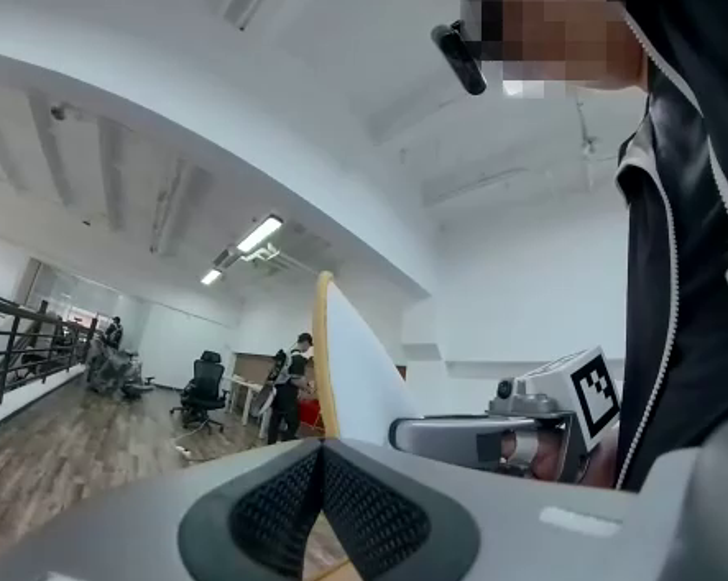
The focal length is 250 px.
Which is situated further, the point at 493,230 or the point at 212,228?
the point at 212,228

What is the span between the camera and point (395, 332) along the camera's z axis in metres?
3.089

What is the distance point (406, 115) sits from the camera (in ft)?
6.728

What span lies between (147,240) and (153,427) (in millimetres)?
4615

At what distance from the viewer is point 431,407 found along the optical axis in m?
2.337

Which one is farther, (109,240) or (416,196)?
(109,240)

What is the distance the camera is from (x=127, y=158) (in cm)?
249.2

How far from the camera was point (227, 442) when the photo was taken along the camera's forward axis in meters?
2.544

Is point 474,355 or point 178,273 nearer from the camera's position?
point 474,355

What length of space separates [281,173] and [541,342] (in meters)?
2.387

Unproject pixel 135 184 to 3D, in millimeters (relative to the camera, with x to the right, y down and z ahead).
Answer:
(-3725, -1962, 2988)

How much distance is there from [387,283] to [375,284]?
0.636 feet

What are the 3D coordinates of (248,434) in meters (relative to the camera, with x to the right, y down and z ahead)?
(-1.736, 2.241, 3.161)

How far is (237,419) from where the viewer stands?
384.4cm

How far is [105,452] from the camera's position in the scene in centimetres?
111.5

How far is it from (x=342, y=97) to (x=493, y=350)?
268.2cm

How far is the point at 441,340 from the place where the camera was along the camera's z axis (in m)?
2.456
